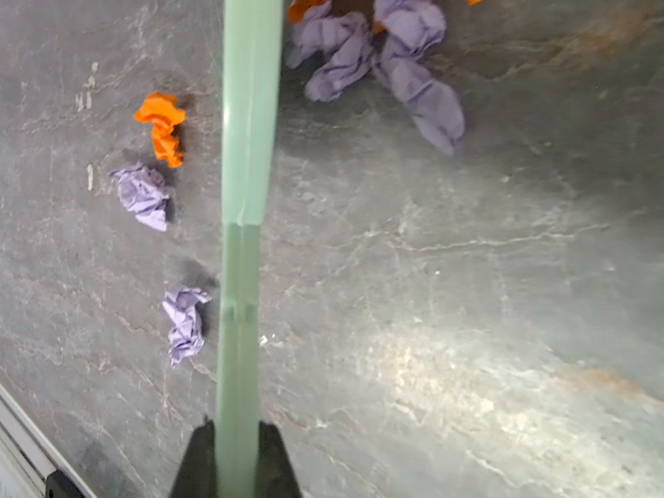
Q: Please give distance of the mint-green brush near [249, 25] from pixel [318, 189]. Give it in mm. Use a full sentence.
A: distance from the mint-green brush near [249, 25] to pixel [318, 189] is roughly 127 mm
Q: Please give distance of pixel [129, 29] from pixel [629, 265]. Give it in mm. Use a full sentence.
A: distance from pixel [129, 29] to pixel [629, 265] is roughly 249 mm
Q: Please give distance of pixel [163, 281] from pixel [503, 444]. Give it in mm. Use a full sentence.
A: distance from pixel [163, 281] to pixel [503, 444] is roughly 181 mm
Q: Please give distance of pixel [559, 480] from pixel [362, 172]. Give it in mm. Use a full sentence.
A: distance from pixel [559, 480] to pixel [362, 172] is roughly 120 mm
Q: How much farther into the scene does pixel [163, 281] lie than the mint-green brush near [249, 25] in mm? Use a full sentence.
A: Pixel [163, 281] is farther from the camera than the mint-green brush near [249, 25] by 184 mm.
